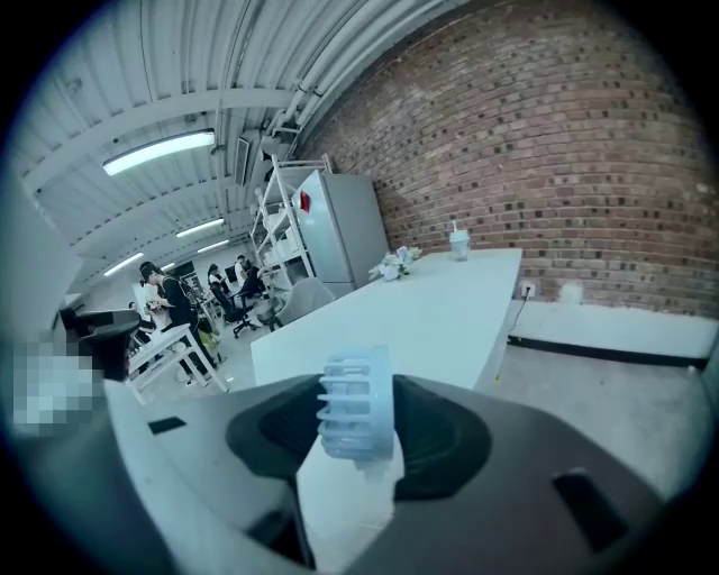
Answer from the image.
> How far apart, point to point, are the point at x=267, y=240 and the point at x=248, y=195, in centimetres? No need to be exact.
Just about 213 cm.
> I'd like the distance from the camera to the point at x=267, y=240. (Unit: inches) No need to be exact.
Looks like 102 in.
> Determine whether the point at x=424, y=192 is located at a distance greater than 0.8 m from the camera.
Yes
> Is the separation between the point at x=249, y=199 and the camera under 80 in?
No
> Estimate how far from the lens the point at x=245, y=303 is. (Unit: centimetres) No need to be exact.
About 273 cm.
